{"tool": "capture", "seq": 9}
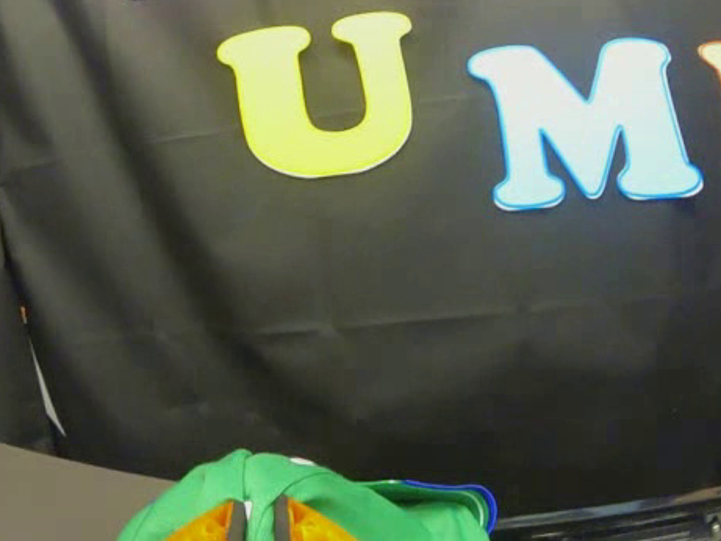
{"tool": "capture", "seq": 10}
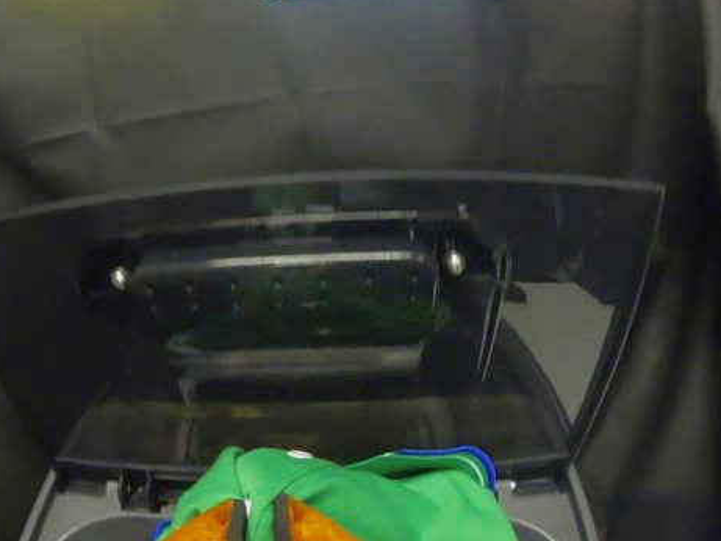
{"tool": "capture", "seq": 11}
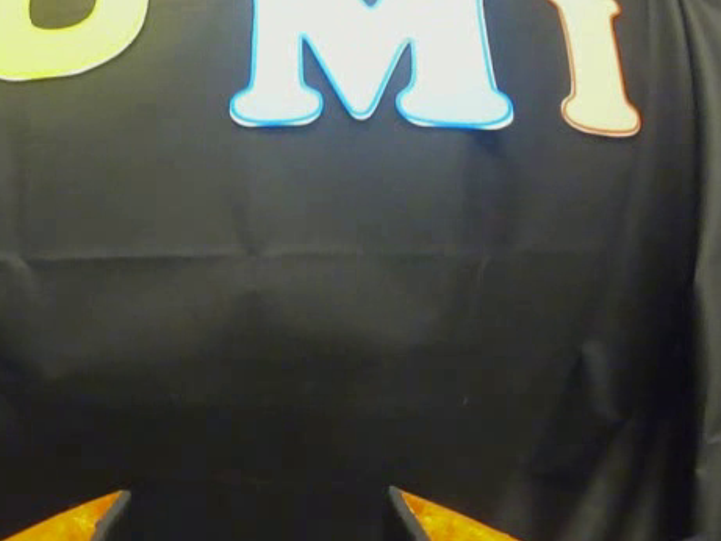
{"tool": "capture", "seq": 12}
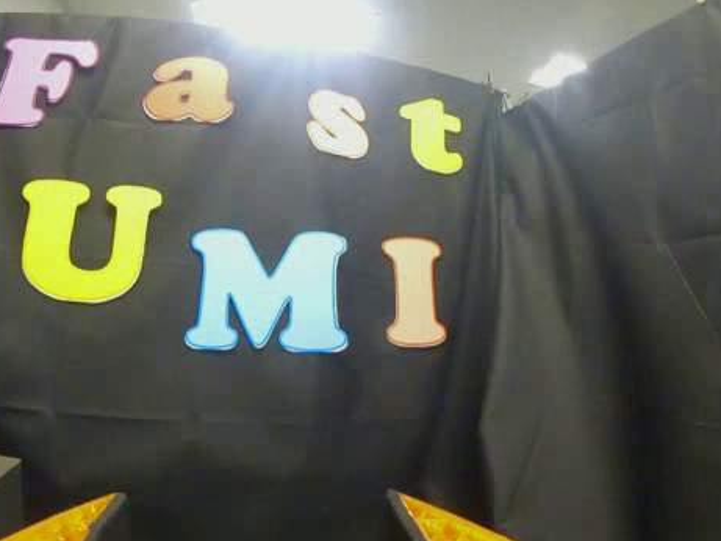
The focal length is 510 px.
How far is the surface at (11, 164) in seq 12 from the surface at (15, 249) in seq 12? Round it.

0.25 m

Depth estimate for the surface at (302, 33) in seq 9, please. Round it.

0.80 m

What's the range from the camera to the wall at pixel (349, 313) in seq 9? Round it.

0.85 m

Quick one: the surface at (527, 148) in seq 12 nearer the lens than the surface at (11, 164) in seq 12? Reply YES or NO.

NO

